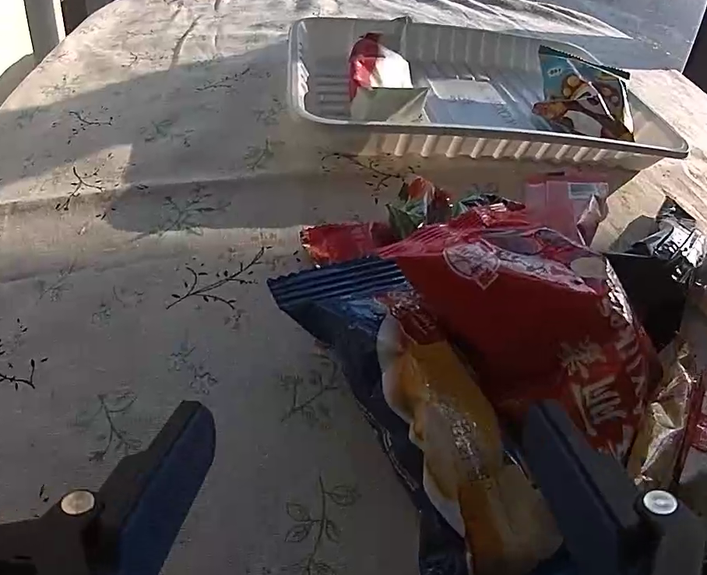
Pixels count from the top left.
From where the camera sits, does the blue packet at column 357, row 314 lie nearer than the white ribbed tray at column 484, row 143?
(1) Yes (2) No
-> (1) Yes
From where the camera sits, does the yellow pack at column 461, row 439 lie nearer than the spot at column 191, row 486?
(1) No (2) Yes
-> (1) No
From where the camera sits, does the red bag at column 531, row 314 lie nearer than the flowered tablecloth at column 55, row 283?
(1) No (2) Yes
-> (2) Yes
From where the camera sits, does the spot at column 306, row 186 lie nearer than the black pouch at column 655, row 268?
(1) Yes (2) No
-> (2) No
